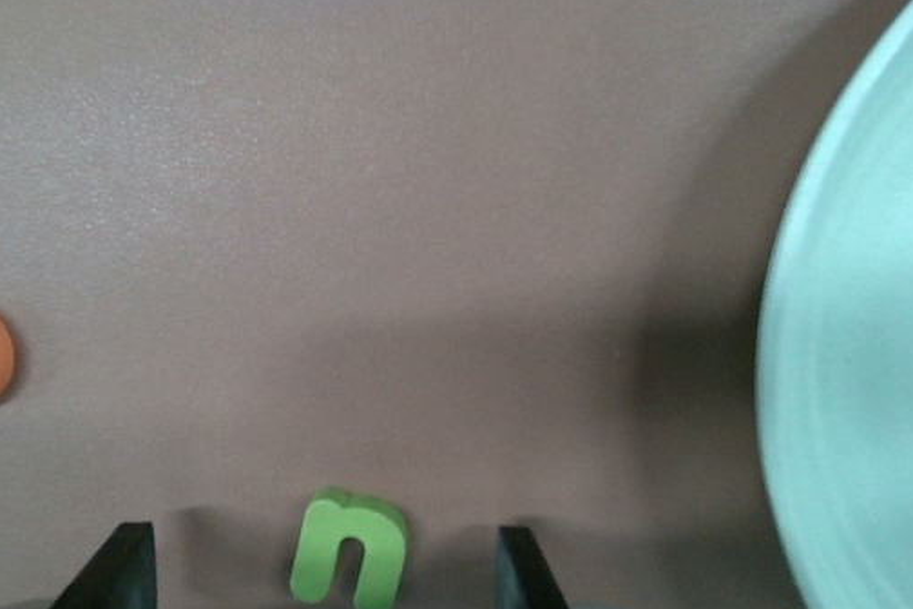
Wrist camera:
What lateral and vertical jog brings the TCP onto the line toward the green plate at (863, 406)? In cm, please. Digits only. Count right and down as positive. [10.8, -4.1]
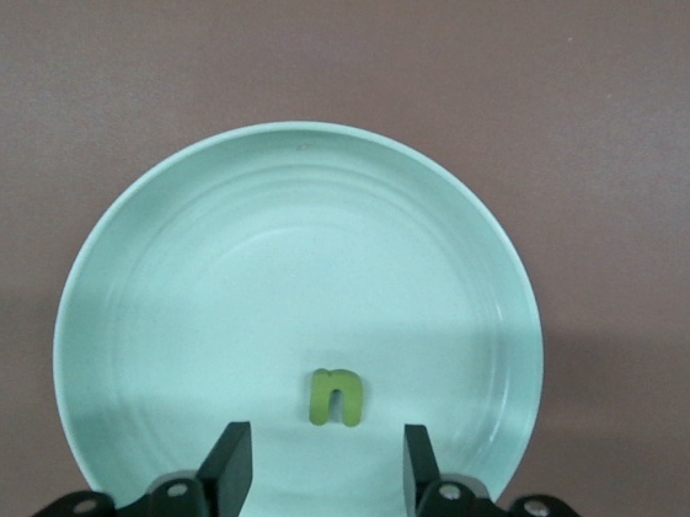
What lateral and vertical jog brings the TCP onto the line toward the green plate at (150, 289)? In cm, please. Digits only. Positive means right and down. [-8.0, -4.9]
